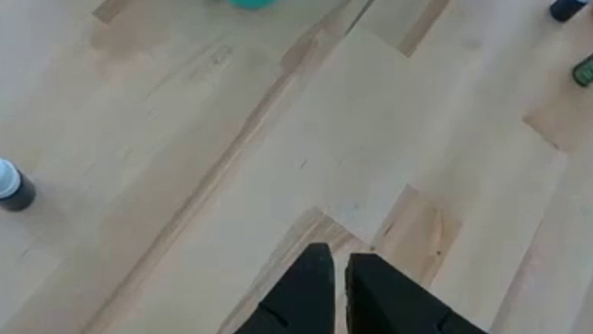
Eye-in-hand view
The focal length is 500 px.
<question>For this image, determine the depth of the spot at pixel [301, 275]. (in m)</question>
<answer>0.088 metres or so.</answer>
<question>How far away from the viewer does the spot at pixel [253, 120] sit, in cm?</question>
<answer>It's roughly 30.7 centimetres from the lens.</answer>
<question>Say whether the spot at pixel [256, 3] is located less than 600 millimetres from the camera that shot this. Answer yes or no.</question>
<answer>Yes</answer>
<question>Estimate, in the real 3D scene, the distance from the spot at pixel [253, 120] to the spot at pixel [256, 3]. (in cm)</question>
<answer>Close to 8.1 centimetres.</answer>
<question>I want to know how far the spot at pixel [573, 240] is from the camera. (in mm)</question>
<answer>It's about 324 millimetres away.</answer>
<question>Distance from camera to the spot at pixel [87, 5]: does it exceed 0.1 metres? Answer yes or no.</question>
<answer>Yes</answer>
